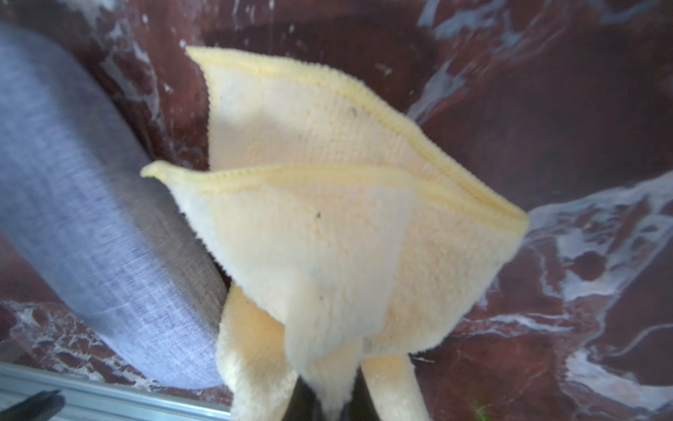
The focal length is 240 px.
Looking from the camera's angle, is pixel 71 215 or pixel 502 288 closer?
pixel 71 215

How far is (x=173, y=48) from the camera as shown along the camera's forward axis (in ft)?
0.291

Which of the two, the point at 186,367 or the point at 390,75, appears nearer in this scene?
the point at 390,75

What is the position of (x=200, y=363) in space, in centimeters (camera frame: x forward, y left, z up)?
(10.9, 5.9, -6.5)

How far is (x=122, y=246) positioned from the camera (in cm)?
8.8

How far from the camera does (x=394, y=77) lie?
82 millimetres

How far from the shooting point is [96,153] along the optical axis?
80mm

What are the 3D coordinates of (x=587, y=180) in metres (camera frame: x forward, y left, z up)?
(0.085, -0.094, 0.010)

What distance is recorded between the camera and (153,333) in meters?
0.101

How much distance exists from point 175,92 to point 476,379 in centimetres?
20.2

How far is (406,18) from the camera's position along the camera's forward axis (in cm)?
7.5

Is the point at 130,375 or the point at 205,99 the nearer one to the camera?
the point at 205,99

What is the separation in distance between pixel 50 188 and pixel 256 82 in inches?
3.02

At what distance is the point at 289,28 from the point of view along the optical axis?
8.1cm

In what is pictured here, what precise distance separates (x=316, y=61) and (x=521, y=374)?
17.6 cm

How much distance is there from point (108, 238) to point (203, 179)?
5.3 centimetres

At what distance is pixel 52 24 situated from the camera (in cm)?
9.2
